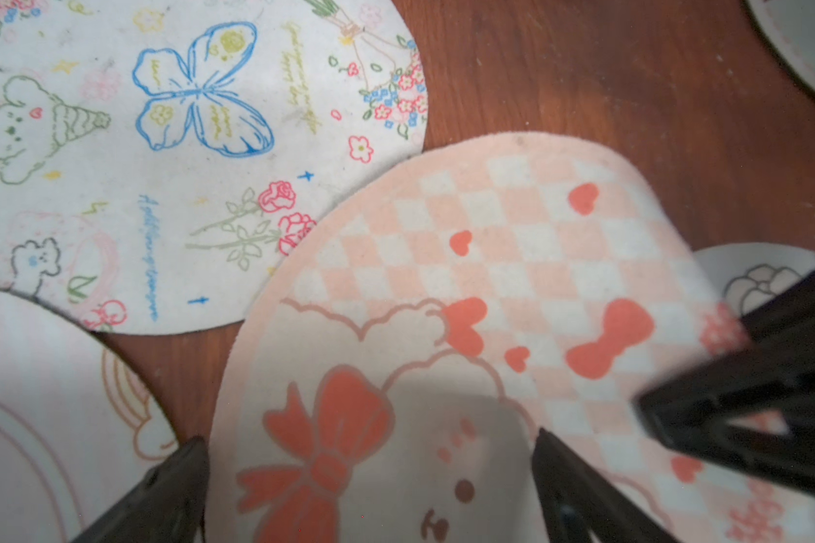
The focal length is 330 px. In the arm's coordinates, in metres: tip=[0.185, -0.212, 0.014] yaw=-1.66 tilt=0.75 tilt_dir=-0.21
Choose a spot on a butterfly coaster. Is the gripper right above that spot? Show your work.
Butterfly coaster: at (167, 136)
Going straight down, the gripper lands at: (373, 439)
Gap right in the picture ≈ -0.074 m
Gap up in the picture ≈ 0.095 m
Picture right, in the arm's axes = (cos(yaw), sin(yaw)) = (cos(-1.66), sin(-1.66)) = (-0.089, -0.996)
Picture up, in the arm's axes = (-sin(yaw), cos(yaw)) = (0.996, -0.089)
Move = gap right × picture right + gap up × picture up = -0.074 × (-0.089, -0.996) + 0.095 × (0.996, -0.089) = (0.101, 0.065) m
Target = tip + move = (0.185, -0.212) + (0.101, 0.065) = (0.286, -0.147) m
Distance to move = √(0.101² + 0.065²) = 0.120 m
Lined up (within 0.02 m)? 0.120 ≥ 0.02, so no
